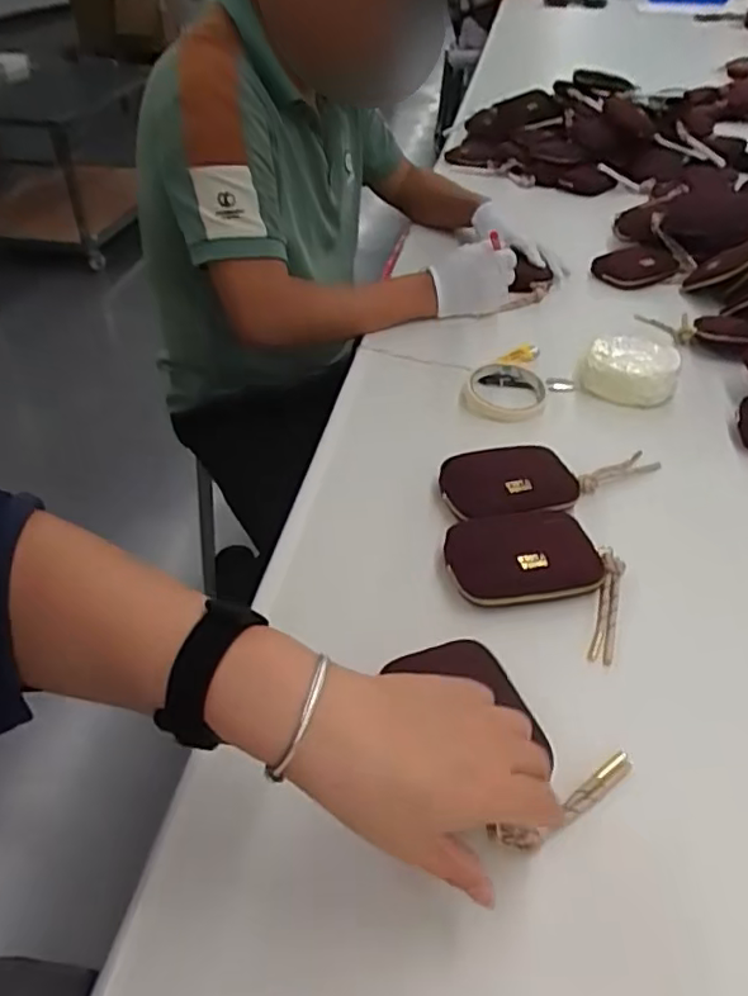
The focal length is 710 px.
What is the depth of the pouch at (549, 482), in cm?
65.3
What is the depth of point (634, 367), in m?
0.775
